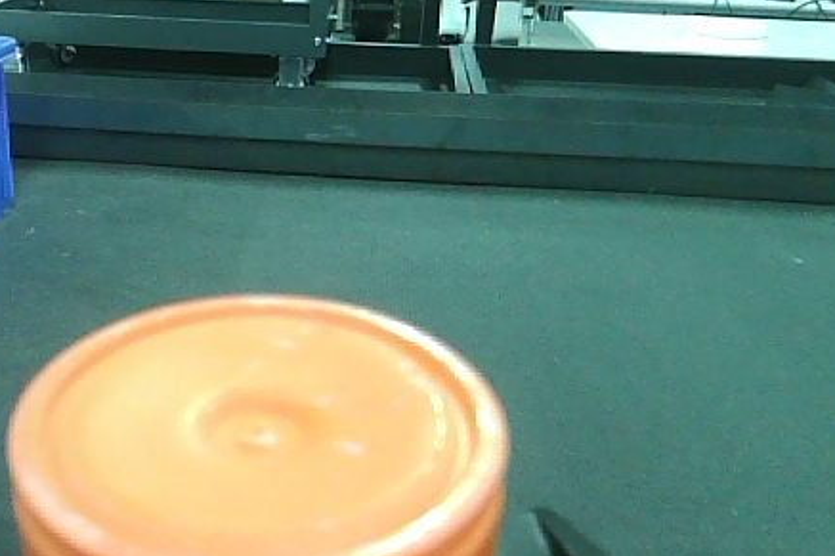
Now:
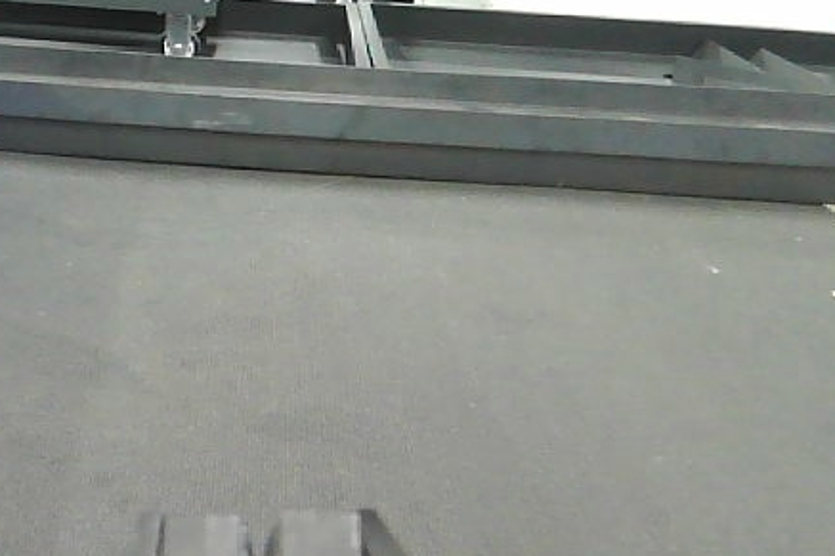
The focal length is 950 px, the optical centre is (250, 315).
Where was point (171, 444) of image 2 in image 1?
hidden
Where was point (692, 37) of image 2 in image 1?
[798, 72]
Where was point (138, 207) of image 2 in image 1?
[256, 207]
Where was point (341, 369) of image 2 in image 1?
[437, 331]
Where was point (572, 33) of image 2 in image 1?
[674, 68]
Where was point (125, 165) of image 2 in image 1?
[243, 175]
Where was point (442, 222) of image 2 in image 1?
[535, 220]
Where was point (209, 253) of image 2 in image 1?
[319, 242]
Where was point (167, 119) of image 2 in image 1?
[282, 133]
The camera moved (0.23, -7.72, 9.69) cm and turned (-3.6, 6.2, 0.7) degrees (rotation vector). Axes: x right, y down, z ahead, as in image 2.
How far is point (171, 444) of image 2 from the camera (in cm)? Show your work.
Same point in image 1: hidden, so can't triangulate
Depth by eye ≈ 59.8 cm
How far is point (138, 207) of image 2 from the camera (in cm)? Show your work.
Same point in image 1: (256, 207)
Lens distortion: small
Without the rotation = (256, 207) rotated by (3.6, -6.2, -0.7) degrees = (151, 146)
Shift in y = 146 − 207 = -61 px
Pixels from centre = 146 − 315 = -169 px
Depth = (focal length × move down − pixels from centre × move ahead) / shift = (950 × (-7.72) − (-169) × 9.69) / (-61) = (-7334 − (-1637.61)) / (-61) = -5696.39 / (-61) = 93.4 cm
